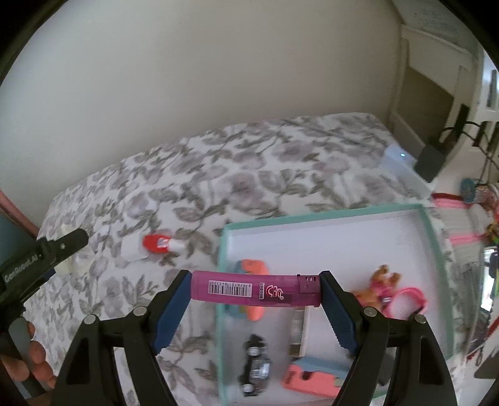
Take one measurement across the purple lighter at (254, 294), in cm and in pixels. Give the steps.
Physical span: about 1.9 cm
Opposite edges: (254, 307), (255, 274)
Span in pixels = sqrt((255 - 254)^2 + (307 - 274)^2) = 33 px
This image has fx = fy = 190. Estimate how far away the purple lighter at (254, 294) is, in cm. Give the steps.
Distance = focal length * physical span / span in pixels = 190 * 1.9 / 33 = 10.9 cm
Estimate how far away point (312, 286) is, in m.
0.101
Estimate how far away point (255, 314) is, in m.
0.188
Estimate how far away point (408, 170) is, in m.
0.240
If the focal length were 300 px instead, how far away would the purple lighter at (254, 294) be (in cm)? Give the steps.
Distance = focal length * physical span / span in pixels = 300 * 1.9 / 33 = 17.3 cm
